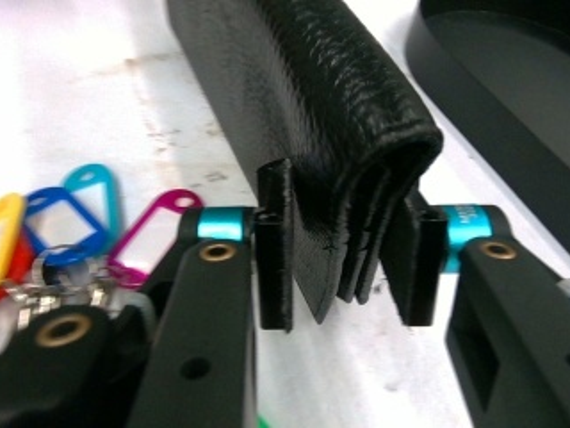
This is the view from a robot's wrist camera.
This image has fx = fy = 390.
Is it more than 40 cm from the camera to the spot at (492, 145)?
nope
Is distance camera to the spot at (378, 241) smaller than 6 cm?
nope
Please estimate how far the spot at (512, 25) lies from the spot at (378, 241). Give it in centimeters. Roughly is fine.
28 cm
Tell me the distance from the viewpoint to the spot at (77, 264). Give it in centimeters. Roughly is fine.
13 cm
